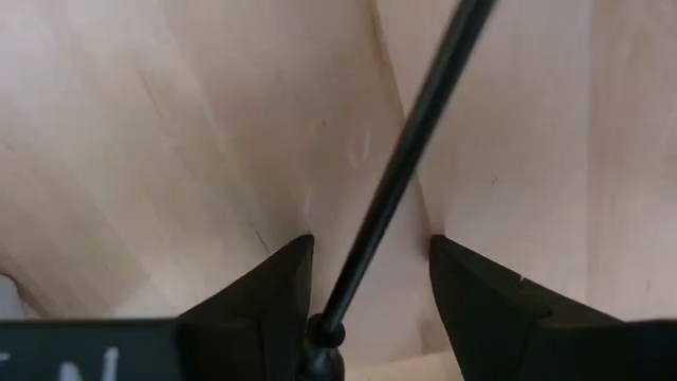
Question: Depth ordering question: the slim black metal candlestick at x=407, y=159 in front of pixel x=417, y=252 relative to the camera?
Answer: Yes

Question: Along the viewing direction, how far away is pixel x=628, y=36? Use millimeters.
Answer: That's 90 mm.

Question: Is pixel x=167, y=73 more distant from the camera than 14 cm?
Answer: No

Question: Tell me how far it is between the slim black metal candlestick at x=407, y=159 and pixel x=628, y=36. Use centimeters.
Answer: ~6.7 cm

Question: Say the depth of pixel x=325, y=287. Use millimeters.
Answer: Approximately 123 mm.

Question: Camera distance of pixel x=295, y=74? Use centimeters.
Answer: Pixel x=295, y=74 sits about 9.2 cm away.

